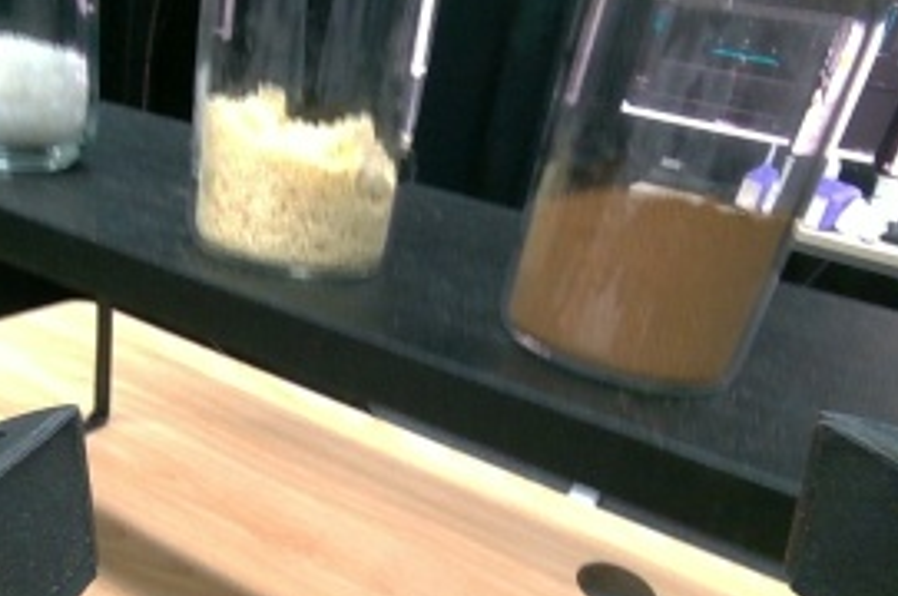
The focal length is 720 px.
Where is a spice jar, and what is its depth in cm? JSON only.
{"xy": [714, 74], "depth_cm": 13.1}
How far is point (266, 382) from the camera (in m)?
0.61
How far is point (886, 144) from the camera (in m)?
1.47
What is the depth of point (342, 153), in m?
0.18
